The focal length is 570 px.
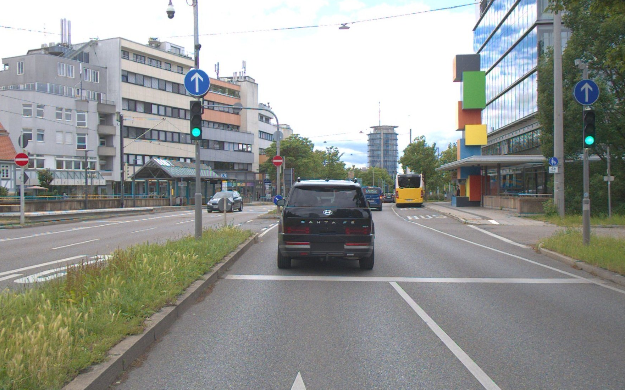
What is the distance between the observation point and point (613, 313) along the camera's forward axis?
7331mm

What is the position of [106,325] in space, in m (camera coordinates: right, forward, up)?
(-1.94, 5.43, -1.18)

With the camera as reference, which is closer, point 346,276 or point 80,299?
point 80,299

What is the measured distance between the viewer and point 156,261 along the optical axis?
8.81 meters

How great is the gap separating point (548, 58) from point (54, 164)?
62.0 m

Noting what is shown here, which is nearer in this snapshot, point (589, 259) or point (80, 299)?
point (80, 299)

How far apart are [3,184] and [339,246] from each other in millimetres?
58171

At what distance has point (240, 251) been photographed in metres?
13.1

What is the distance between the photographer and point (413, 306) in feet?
25.4

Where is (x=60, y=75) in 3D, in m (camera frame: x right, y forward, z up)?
(-33.00, 75.31, 14.96)

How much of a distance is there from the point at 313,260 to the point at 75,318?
6183mm

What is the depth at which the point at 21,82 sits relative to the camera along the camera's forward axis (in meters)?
75.1

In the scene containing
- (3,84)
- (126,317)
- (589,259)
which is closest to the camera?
(126,317)

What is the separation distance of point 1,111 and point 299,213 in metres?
72.3

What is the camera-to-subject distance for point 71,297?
633 cm

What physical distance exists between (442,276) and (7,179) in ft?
194

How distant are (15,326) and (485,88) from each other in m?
46.4

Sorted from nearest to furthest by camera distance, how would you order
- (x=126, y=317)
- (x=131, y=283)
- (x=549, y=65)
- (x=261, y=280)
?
(x=126, y=317)
(x=131, y=283)
(x=261, y=280)
(x=549, y=65)

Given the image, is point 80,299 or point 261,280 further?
point 261,280

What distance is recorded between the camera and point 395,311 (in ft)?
23.9

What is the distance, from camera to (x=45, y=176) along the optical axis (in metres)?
67.2

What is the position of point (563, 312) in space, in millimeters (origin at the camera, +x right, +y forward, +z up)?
(3233, 7365, -1451)

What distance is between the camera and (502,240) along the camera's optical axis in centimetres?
1816
